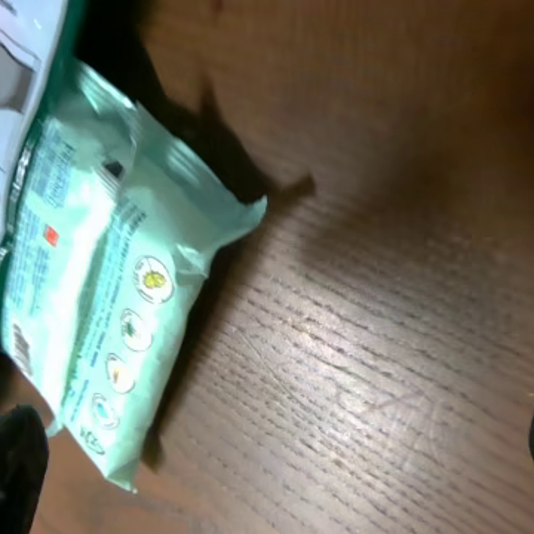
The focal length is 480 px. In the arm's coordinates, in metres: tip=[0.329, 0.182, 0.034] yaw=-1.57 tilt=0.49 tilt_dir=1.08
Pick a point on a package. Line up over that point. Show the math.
Package: at (131, 215)
Going straight down, the gripper lands at: (348, 359)
Gap right in the picture ≈ -0.050 m
Gap up in the picture ≈ 0.041 m
Picture right, in the arm's axes = (cos(yaw), sin(yaw)) = (cos(-1.57), sin(-1.57)) = (0.001, -1.000)
Picture up, in the arm's axes = (-sin(yaw), cos(yaw)) = (1.000, 0.001)
Move = gap right × picture right + gap up × picture up = -0.050 × (0.001, -1.000) + 0.041 × (1.000, 0.001) = (0.041, 0.050) m
New position = tip + move = (0.329, 0.182) + (0.041, 0.050) = (0.370, 0.232) m
Distance to move = √(0.041² + 0.050²) = 0.065 m
Lined up before moving (within 0.02 m)? 0.065 ≥ 0.02, so no
